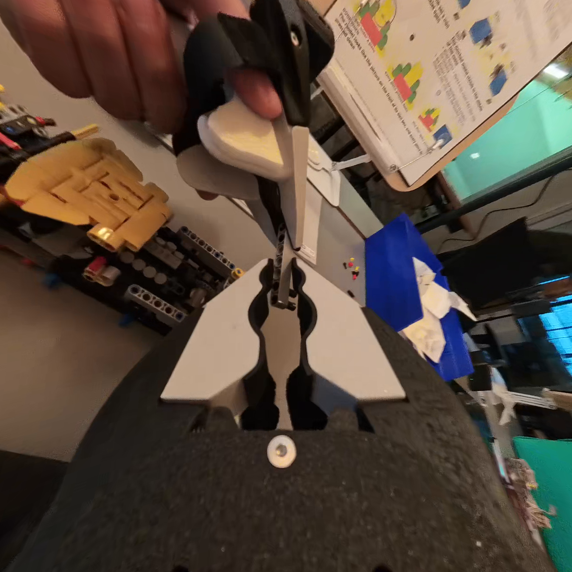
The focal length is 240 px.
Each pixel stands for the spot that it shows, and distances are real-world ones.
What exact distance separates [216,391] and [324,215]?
45.6cm

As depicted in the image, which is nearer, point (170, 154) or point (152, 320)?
point (152, 320)

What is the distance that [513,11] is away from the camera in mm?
334

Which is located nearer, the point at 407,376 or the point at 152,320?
the point at 407,376

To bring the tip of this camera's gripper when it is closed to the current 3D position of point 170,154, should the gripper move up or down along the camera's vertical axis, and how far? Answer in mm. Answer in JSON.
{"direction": "up", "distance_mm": 130}

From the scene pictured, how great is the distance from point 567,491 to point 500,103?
1.17 metres

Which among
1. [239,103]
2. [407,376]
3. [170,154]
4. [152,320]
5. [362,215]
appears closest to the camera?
[407,376]

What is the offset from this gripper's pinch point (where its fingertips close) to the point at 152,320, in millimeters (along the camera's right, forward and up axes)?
(-100, 29, -41)

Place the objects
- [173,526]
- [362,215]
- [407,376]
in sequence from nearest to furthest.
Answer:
[173,526] → [407,376] → [362,215]

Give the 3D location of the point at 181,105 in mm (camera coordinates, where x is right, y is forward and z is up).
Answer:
(-52, 120, 91)

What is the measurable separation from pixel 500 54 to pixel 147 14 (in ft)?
1.69

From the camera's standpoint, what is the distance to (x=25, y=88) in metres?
0.19

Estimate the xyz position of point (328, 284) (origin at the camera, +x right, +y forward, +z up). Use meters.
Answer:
(0.019, 0.109, 0.001)

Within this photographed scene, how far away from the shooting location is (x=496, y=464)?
2.260 ft

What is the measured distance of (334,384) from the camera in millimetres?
67

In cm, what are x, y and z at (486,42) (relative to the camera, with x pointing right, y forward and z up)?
(29.2, 34.9, 35.4)

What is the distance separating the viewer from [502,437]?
86.5cm

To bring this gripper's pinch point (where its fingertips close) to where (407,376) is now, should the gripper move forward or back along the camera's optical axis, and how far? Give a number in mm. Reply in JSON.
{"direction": "back", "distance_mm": 83}

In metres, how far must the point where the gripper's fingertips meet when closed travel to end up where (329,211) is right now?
0.39

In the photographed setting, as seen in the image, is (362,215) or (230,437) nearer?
(230,437)

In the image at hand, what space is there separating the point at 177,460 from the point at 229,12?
16.5cm

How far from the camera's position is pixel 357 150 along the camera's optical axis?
3.00 metres

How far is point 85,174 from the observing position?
0.14 m

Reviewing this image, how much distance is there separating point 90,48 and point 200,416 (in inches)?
5.51

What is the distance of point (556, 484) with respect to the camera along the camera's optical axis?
79.4 cm

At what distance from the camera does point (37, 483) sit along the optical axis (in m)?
0.12

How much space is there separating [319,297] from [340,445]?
2.31 inches
